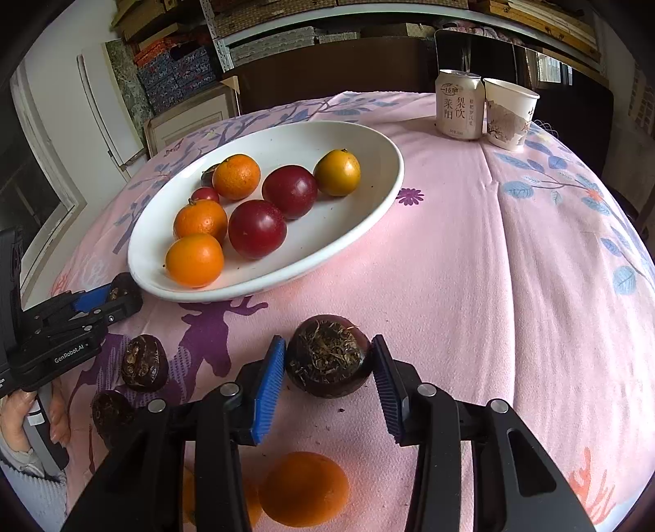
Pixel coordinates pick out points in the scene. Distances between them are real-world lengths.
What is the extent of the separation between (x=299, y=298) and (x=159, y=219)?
0.185 meters

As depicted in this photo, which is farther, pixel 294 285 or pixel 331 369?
pixel 294 285

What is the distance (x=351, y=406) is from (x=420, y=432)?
0.178ft

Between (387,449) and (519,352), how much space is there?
8.6 cm

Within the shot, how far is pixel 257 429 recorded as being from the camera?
0.063m

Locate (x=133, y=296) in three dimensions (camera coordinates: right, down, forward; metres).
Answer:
(-0.168, 0.015, 0.168)

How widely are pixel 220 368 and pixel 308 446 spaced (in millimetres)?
69

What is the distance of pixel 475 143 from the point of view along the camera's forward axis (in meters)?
0.242

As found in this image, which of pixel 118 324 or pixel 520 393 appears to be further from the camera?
pixel 118 324

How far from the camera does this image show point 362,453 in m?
0.096

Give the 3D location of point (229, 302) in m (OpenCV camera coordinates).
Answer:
(-0.067, 0.016, 0.161)

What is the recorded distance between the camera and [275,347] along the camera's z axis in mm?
107

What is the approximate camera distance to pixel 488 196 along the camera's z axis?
17.9 cm

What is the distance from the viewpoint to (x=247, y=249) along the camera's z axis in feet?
0.498

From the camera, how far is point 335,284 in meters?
0.156

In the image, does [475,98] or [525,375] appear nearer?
[525,375]

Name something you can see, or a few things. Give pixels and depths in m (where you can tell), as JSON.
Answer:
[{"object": "paper cup", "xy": [510, 114], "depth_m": 0.184}, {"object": "white oval plate", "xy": [368, 196]}, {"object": "drink can", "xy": [458, 104], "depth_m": 0.215}]

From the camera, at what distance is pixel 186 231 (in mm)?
158
